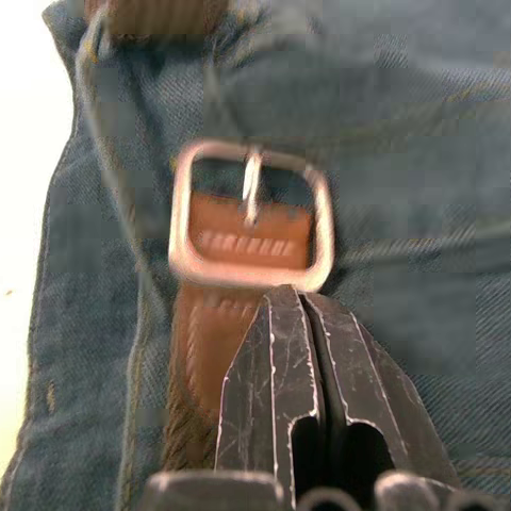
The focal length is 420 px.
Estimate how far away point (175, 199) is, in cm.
11.0
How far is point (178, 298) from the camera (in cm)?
10.0
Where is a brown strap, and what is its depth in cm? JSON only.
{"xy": [213, 316], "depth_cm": 9.7}
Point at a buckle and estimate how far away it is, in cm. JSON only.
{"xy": [199, 270], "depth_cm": 10.1}
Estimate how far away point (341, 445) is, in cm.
6.1
